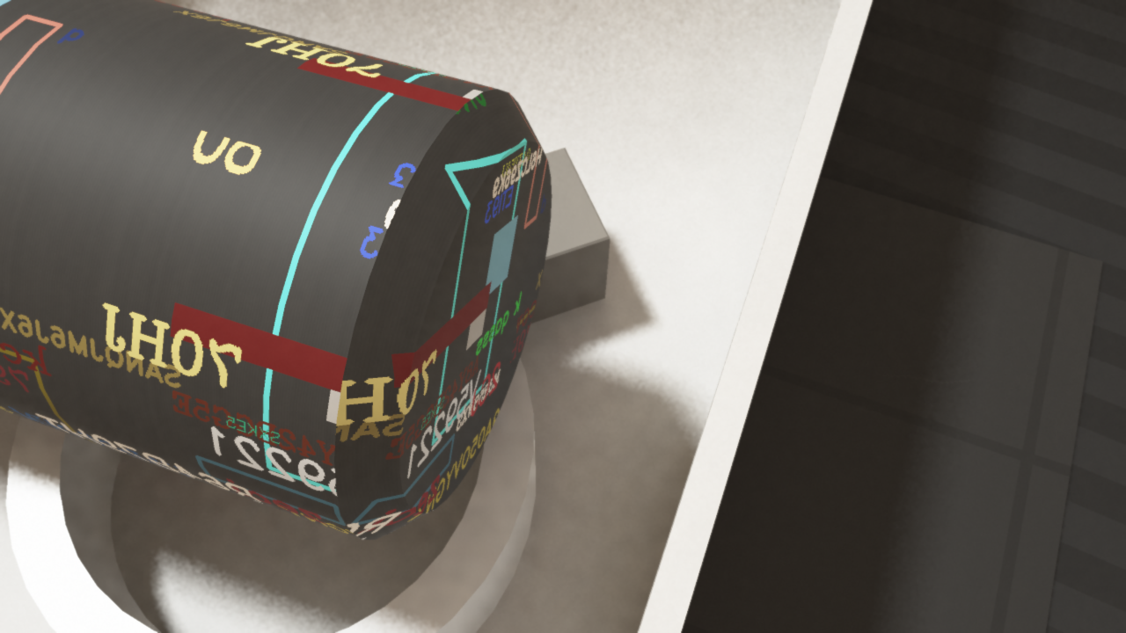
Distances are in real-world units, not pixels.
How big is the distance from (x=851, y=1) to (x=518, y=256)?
7.2 cm

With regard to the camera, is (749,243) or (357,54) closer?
(357,54)

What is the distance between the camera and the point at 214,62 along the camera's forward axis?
5.46 inches

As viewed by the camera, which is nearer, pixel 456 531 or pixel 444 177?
pixel 444 177

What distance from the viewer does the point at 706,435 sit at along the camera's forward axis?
13.7cm

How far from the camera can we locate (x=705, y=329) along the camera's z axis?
0.741 ft

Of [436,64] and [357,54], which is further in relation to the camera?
[436,64]

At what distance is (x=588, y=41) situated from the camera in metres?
0.265

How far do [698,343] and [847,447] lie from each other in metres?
0.038

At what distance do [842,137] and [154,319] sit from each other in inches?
7.10

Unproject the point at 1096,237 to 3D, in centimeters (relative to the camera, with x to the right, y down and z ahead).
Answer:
(12.5, -1.8, 24.2)

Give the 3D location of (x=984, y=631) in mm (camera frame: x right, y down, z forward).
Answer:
(81, 60, 198)

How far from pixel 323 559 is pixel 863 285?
0.131 meters

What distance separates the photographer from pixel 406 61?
26.2cm

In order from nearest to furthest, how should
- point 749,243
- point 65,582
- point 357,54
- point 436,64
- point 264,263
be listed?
point 264,263 < point 357,54 < point 65,582 < point 749,243 < point 436,64

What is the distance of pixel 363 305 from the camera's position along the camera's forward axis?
12.3 cm

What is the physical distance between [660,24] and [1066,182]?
107mm

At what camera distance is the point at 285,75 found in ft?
0.453

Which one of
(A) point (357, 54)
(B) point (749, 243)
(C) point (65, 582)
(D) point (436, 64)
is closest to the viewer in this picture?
(A) point (357, 54)

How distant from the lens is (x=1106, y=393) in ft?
0.733

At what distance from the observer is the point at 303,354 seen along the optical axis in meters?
0.125

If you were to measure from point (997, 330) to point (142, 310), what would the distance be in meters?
0.179

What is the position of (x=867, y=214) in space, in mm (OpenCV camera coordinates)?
(72, -24, 244)
